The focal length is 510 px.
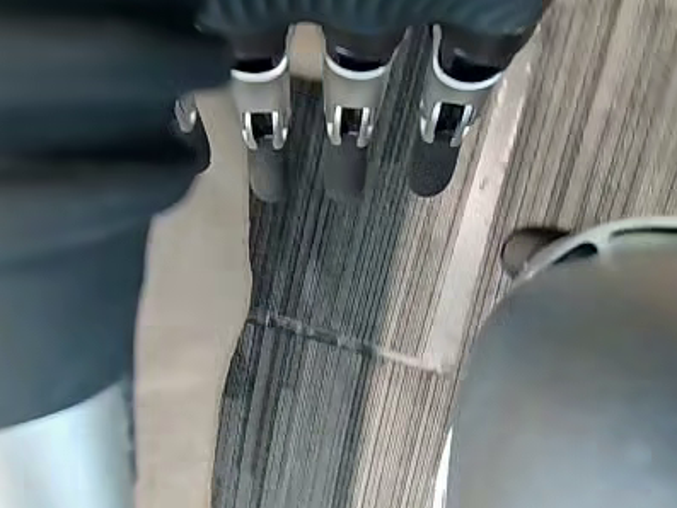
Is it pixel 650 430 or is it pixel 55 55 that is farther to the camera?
pixel 650 430

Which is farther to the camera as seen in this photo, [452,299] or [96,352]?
[452,299]

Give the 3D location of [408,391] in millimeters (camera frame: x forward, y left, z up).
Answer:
(649, -90, -176)

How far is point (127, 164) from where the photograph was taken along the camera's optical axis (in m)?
0.062

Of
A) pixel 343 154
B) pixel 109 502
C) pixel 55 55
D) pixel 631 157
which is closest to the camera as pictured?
pixel 55 55

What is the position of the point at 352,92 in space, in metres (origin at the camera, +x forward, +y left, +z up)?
(0.144, -0.003, 0.042)

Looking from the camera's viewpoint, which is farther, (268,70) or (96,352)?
(268,70)

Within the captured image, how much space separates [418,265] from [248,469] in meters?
0.386

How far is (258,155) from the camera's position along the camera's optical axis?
0.541 ft

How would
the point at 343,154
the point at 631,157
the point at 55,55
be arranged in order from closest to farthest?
the point at 55,55 < the point at 343,154 < the point at 631,157

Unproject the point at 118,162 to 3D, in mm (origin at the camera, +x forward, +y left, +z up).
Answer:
(62, 26, 11)

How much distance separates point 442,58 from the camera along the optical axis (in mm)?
120

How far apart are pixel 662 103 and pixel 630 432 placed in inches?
21.97

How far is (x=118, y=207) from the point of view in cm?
6.3

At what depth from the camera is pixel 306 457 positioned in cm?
69.2

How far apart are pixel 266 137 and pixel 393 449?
23.09 inches

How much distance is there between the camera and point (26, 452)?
0.077 meters

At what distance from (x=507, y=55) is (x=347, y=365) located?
0.591 m

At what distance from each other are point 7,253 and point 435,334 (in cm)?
60.7

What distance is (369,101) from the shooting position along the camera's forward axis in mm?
148

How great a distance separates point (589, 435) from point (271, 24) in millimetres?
126

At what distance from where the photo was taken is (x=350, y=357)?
66.9 centimetres

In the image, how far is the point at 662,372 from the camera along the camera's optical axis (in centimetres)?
13.8
